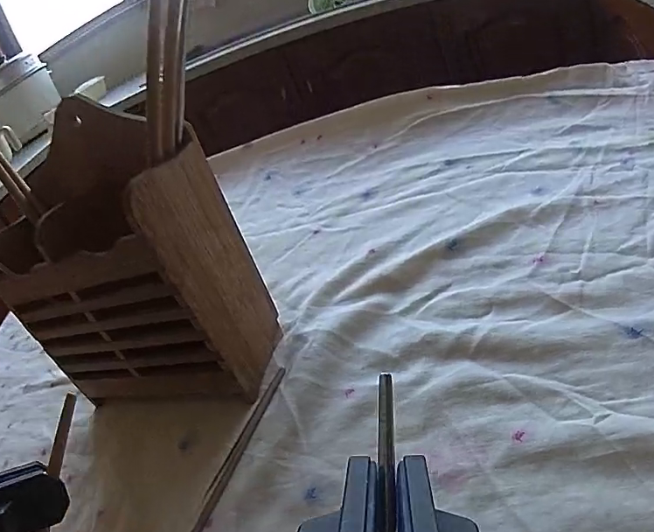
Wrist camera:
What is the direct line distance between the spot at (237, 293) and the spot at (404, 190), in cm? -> They're about 18.5 centimeters apart.
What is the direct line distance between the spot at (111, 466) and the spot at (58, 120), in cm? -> They're about 20.8 centimeters apart.
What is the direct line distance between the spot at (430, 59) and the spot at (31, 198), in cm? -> They're about 104.0 centimeters apart.
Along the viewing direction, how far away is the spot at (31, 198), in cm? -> The depth is 31.8 centimeters.
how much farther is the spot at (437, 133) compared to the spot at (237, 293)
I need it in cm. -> 18.5 centimeters.
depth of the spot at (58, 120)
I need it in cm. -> I'd say 28.6 centimeters.
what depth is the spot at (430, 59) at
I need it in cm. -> Its depth is about 116.5 centimeters.
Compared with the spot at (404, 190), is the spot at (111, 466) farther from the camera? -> nope
